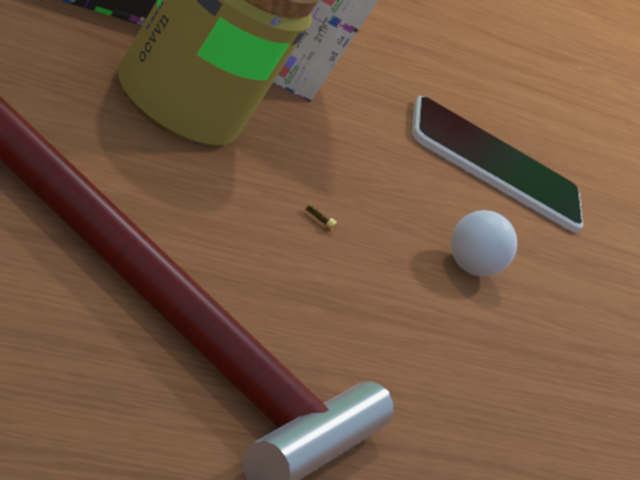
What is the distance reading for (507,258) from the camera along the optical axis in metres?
1.155

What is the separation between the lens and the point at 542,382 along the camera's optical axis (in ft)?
3.649

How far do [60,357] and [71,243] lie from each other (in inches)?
3.87

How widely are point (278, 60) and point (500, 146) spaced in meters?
0.309

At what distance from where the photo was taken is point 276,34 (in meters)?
1.064

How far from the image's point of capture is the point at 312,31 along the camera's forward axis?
1.216 meters

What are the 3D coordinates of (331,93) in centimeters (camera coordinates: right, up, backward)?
(0.8, 10.4, -127.6)

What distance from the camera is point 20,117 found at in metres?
0.968

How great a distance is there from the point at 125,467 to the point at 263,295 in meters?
0.206

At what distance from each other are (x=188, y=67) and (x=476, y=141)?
32.3 centimetres

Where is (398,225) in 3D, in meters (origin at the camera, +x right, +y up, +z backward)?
(0.051, 0.009, -1.172)

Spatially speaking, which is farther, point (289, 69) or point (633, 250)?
point (633, 250)

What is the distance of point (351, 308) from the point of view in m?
1.055

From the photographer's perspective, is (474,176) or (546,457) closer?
(546,457)

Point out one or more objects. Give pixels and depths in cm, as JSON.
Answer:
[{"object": "phone", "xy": [496, 163], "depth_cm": 131.7}, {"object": "ball", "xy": [483, 243], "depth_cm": 114.6}]

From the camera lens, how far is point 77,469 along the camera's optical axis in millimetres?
810

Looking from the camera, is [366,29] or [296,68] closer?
[296,68]

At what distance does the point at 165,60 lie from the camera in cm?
107.6
